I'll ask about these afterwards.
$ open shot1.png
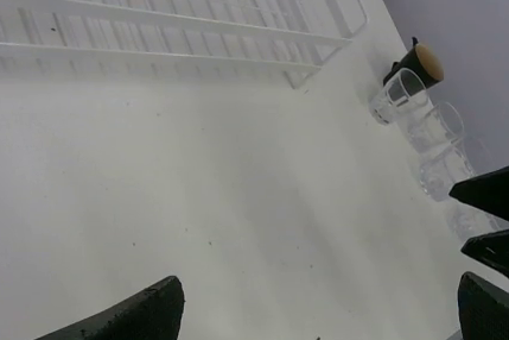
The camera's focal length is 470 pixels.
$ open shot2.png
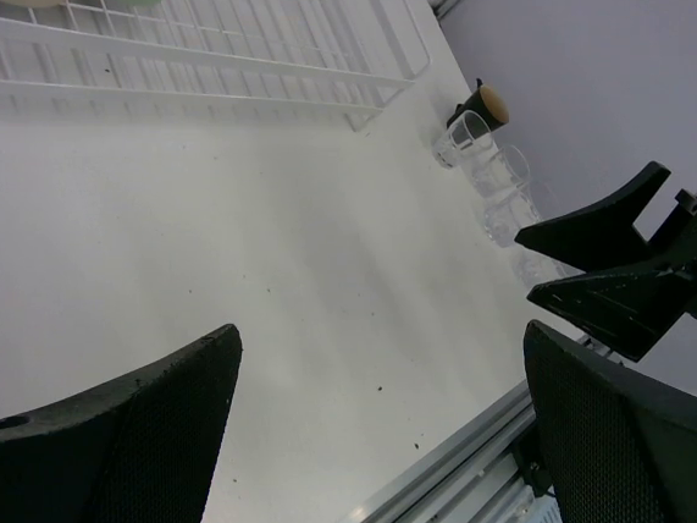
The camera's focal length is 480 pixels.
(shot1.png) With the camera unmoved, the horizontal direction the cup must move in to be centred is left.
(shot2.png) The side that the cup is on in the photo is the right.
